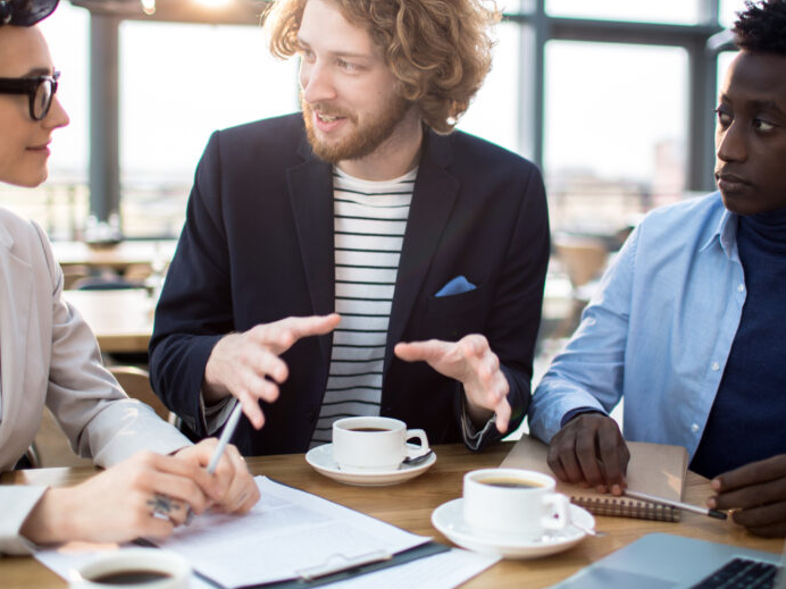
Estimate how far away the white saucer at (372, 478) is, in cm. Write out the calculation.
Edges: (305, 455), (435, 463)
True size across the line of sight ≈ 19.1 cm
Size in the image = √((435 - 305)² + (463 - 455)²) = 130 px
Focal length ≈ 900 px
Depth = focal length × true size / size in the image = 900 × 19.1 / 130 = 132.2 cm
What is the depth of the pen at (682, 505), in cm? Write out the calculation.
Edges: (624, 492), (727, 517)
True size across the line of sight ≈ 14.2 cm
Size in the image = √((727 - 624)² + (517 - 492)²) = 106 px
Depth = focal length × true size / size in the image = 900 × 14.2 / 106 = 120.6 cm
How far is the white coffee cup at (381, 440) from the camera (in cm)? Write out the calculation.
Edges: (331, 444), (428, 444)
True size across the line of sight ≈ 14.3 cm
Size in the image = 428 - 331 = 97 px
Depth = focal length × true size / size in the image = 900 × 14.3 / 97 = 132.7 cm
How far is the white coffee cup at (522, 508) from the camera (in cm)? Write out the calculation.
Edges: (462, 502), (569, 507)
True size across the line of sight ≈ 12.8 cm
Size in the image = √((569 - 462)² + (507 - 502)²) = 107 px
Depth = focal length × true size / size in the image = 900 × 12.8 / 107 = 107.7 cm
